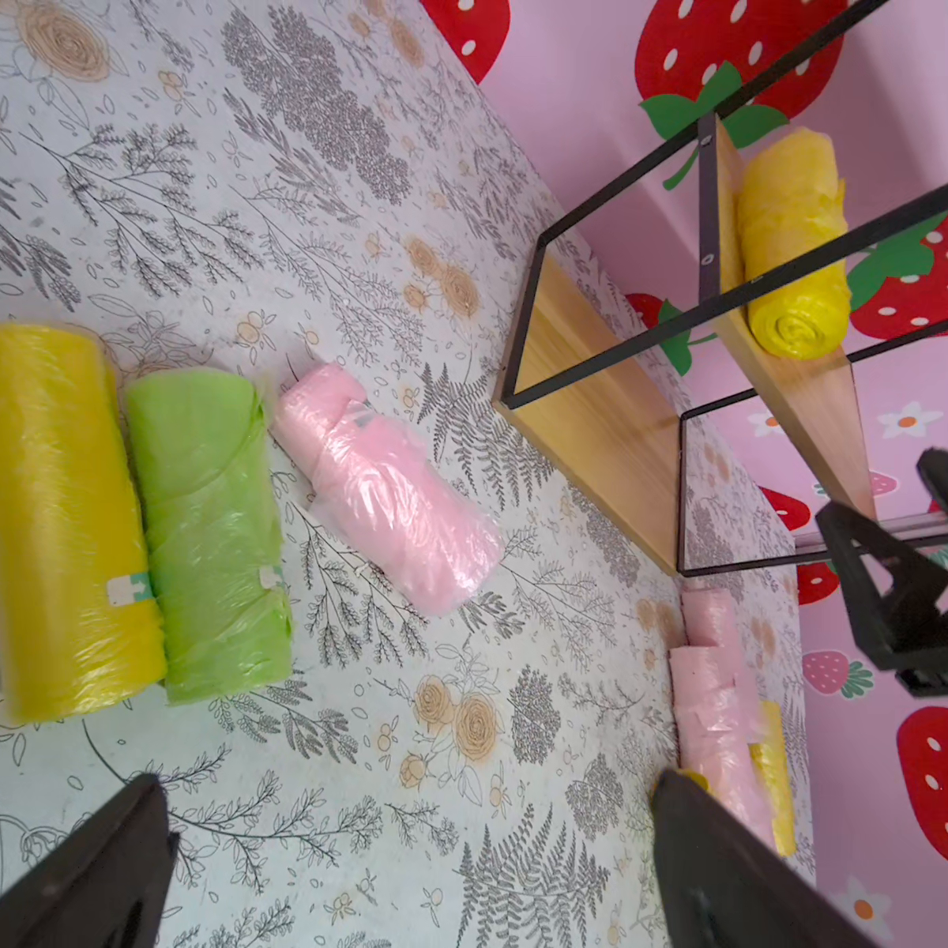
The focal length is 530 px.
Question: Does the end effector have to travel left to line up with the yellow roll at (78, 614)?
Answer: yes

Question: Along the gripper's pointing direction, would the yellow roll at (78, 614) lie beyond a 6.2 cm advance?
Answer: yes

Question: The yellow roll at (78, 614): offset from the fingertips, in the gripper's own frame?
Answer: 12.2 cm to the left; 3.4 cm down; 8.9 cm forward

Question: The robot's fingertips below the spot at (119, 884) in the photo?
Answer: no

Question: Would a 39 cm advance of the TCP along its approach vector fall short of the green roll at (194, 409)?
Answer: no

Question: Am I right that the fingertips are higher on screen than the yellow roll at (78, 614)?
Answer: no

